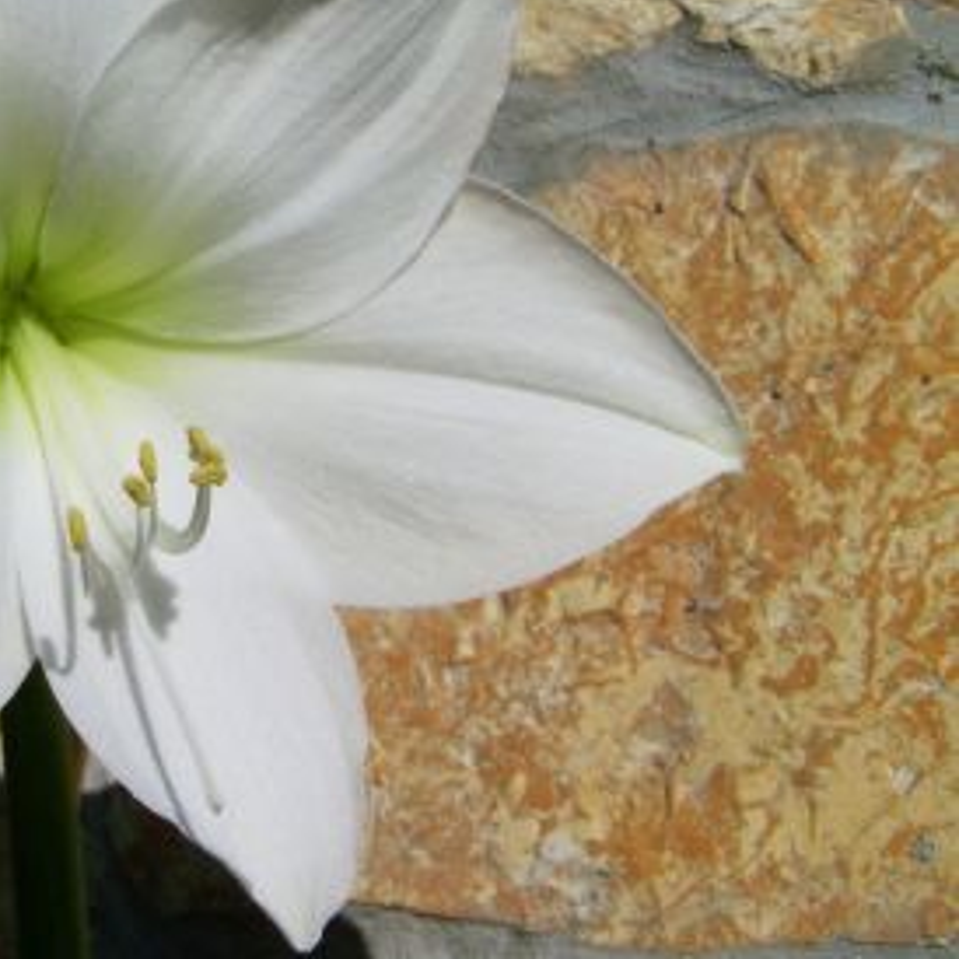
the white petal @ (463, 414) breadth (cm) = 6
measured depth of the white petal @ (463, 414) (cm) = 49
